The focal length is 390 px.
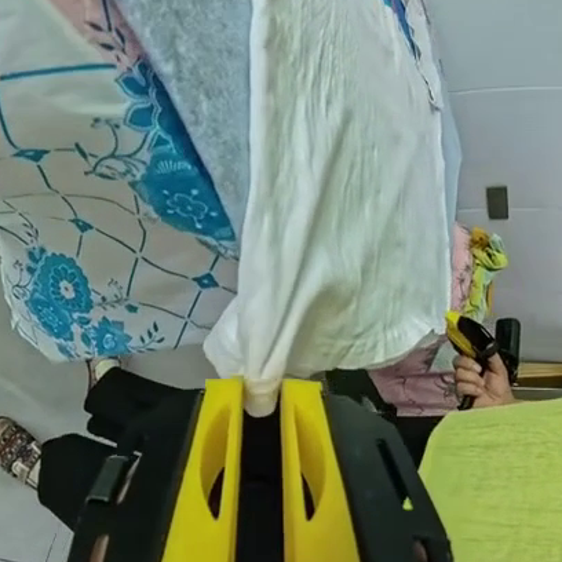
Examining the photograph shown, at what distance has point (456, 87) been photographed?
1145mm

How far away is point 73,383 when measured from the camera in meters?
0.809

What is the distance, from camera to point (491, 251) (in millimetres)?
1307

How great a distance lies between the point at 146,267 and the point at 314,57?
0.204 m

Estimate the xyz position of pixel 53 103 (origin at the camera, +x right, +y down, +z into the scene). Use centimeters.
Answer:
(-8.9, -7.8, 13.9)

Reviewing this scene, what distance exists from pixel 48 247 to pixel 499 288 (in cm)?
180.7

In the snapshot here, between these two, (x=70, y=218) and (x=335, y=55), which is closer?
(x=70, y=218)

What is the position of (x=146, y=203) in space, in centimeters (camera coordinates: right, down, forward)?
(-7.3, -4.6, 21.1)

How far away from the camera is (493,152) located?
4.090 feet

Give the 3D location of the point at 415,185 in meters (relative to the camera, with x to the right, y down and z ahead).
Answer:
(0.189, -0.142, 0.544)

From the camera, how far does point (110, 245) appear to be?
0.917 ft

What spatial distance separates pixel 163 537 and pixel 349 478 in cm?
4.3

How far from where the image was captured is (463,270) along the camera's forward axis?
132.0 centimetres

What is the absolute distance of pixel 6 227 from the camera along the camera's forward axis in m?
0.288

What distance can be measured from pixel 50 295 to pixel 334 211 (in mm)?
259

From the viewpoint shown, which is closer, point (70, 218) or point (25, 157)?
point (25, 157)

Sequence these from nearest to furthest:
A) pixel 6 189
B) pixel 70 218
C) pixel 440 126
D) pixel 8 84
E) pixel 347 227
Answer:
pixel 8 84
pixel 6 189
pixel 70 218
pixel 347 227
pixel 440 126

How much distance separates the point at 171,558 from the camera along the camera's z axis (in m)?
0.056

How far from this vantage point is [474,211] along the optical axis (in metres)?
1.439

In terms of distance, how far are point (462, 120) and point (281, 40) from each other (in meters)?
1.219

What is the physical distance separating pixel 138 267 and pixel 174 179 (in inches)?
5.08

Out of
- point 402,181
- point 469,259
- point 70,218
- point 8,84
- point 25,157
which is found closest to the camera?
point 8,84
